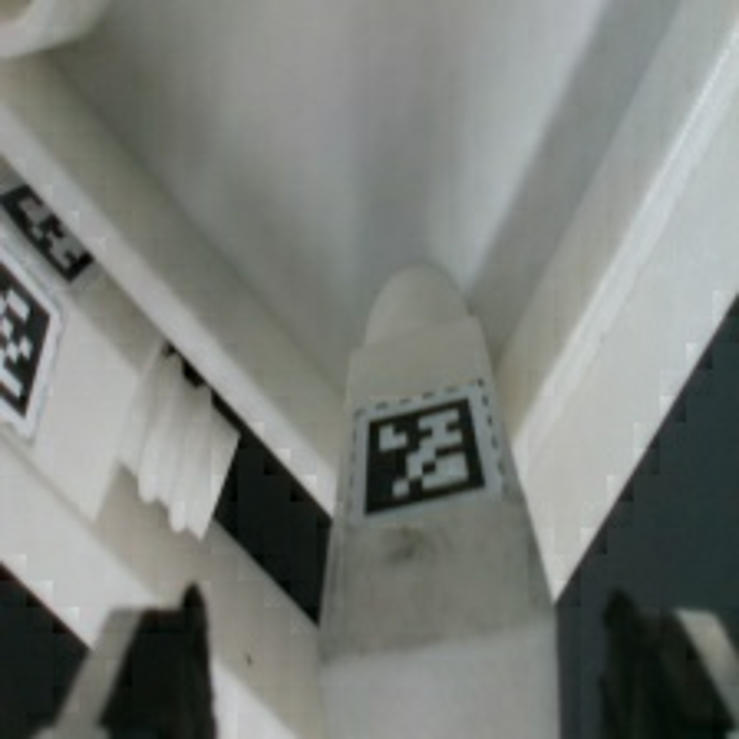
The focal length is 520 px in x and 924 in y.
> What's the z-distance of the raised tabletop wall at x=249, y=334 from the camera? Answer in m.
0.137 metres
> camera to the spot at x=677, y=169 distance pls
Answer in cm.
11.7 centimetres
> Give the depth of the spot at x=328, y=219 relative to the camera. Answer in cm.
14.8 centimetres
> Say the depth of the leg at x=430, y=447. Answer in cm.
9.8 centimetres
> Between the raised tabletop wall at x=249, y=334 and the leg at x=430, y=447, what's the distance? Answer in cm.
6.0 centimetres
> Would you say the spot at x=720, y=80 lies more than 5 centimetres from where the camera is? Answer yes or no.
Yes
